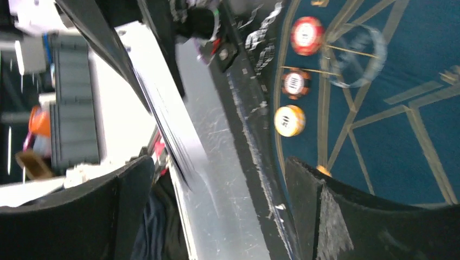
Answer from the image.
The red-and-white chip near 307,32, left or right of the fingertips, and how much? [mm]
Maybe 102 millimetres to the right.

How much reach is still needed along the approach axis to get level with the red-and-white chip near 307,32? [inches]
Estimated 7.4 inches.

